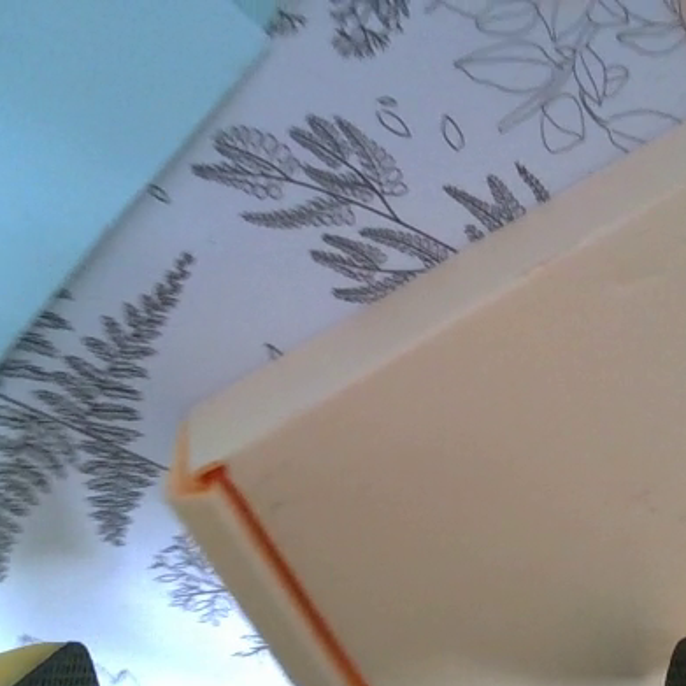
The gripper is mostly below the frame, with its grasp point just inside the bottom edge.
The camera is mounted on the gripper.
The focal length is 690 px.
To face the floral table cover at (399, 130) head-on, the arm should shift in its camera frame up.
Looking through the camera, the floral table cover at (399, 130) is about 11.2 centimetres away.
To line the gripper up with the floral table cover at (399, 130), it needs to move 0.3 centimetres right.
